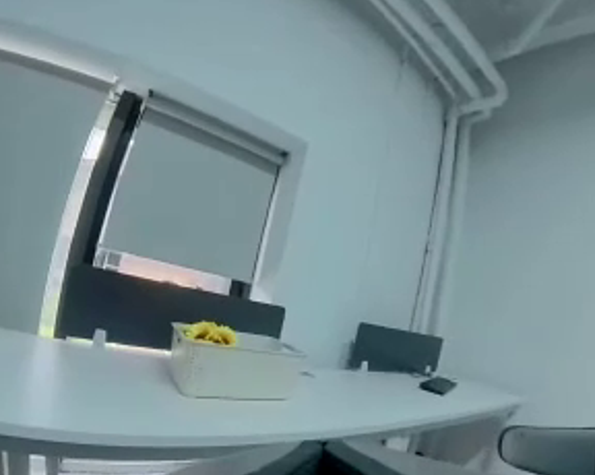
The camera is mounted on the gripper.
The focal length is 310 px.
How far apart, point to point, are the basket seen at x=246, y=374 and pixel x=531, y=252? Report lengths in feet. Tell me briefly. approx 6.1 feet
